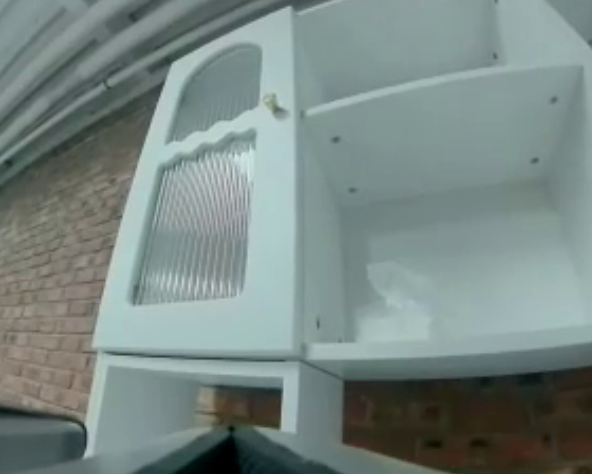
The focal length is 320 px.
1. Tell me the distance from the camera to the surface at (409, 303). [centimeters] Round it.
50 cm
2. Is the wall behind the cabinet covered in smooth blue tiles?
No, the wall behind the cabinet is made of reddish-brown bricks.
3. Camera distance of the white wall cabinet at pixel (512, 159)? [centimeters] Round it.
49 cm
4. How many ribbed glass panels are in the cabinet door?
There are two ribbed glass panels in the door.
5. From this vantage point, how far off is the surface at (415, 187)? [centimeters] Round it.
56 cm
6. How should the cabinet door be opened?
Pull gently on the small knob.
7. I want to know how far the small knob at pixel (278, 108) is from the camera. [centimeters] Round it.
43 cm
